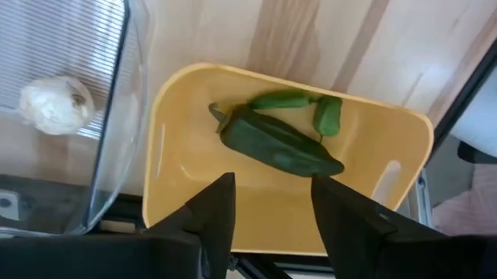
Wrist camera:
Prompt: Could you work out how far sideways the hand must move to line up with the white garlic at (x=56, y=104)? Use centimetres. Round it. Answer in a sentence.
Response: The off-center distance of the white garlic at (x=56, y=104) from the gripper centerline is 14cm left.

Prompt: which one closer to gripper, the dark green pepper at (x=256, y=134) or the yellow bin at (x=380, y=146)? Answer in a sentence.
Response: Of the dark green pepper at (x=256, y=134) and the yellow bin at (x=380, y=146), the fingers are closer to the dark green pepper.

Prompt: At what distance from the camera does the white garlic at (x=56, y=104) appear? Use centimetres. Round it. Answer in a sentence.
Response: The white garlic at (x=56, y=104) has a depth from the camera of 17cm.

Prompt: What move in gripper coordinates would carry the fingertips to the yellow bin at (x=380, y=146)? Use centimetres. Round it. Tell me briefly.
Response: Move the gripper 11cm right, 3cm down and 12cm forward.

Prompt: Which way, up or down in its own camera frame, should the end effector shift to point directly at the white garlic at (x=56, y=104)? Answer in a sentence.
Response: In my own camera frame, to point at the white garlic at (x=56, y=104) I have to go up.

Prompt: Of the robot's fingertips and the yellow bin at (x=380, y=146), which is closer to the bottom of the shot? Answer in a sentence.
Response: The robot's fingertips are closer to the bottom edge than the yellow bin at (x=380, y=146).

